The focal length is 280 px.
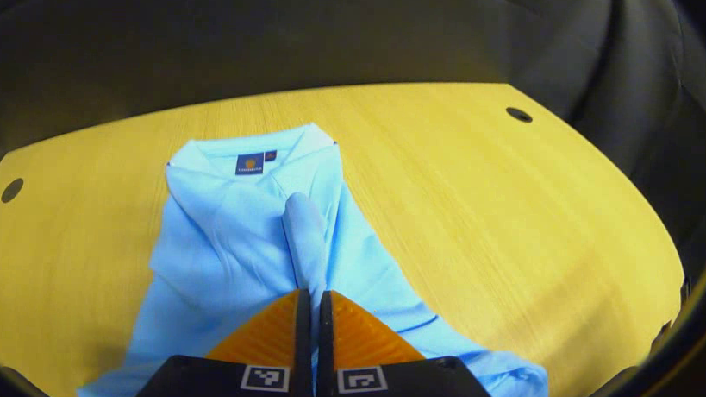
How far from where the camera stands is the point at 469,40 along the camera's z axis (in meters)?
0.342

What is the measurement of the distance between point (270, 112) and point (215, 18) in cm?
14.8

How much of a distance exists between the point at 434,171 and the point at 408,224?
8.1cm

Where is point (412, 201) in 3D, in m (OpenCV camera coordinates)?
(0.052, 0.004, 0.235)

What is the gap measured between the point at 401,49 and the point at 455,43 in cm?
9.9

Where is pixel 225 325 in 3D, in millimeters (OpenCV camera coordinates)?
(-75, 92, 141)

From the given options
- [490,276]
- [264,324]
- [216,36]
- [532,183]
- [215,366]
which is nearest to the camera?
[215,366]

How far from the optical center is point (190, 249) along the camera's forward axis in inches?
6.95

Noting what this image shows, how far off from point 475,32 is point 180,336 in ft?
1.748

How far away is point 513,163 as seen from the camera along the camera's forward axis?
291 mm

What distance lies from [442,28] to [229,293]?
429 millimetres

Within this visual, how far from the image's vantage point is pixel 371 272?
0.182 m

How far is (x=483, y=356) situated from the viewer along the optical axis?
138mm

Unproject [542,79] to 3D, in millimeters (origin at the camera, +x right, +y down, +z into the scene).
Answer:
(443, -280, 459)

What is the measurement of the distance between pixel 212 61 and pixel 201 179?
0.169 metres

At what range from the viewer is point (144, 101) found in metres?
0.261

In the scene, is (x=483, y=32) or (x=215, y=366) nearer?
(x=215, y=366)

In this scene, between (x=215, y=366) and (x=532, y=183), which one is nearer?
(x=215, y=366)

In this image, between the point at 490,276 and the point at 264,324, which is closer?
the point at 264,324

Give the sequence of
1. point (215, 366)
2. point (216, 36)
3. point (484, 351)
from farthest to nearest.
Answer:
1. point (216, 36)
2. point (484, 351)
3. point (215, 366)

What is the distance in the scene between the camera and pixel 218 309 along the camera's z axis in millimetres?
149

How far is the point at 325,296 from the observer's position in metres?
0.139

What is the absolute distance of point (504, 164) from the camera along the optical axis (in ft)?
0.944
